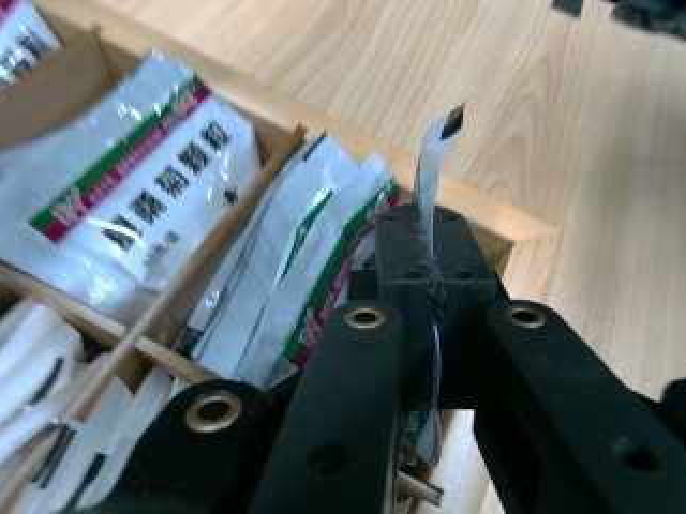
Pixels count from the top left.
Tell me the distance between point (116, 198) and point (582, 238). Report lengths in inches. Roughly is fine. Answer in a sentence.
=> The Euclidean distance from point (116, 198) to point (582, 238) measures 8 inches.
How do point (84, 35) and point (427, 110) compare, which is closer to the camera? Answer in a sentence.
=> Of the two, point (84, 35) and point (427, 110), the one nearest the camera is point (84, 35).
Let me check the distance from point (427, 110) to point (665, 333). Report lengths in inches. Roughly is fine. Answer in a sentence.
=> distance from point (427, 110) to point (665, 333) is roughly 6 inches
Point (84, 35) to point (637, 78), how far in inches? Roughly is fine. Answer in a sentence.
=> Point (637, 78) lies at a distance from point (84, 35) of about 12 inches.
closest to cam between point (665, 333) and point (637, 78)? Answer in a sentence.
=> Between point (665, 333) and point (637, 78), the one more in the foreground is point (665, 333).
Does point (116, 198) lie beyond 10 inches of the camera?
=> Nope
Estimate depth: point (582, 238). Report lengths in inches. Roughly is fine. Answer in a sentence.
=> Point (582, 238) is at a depth of 9 inches.
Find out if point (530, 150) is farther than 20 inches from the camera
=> Nope
